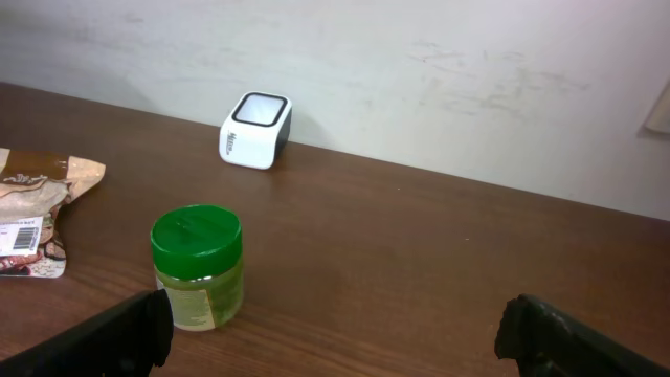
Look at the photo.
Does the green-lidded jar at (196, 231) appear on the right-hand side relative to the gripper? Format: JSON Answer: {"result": false}
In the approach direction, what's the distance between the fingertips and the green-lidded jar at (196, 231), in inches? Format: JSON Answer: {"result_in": 6}
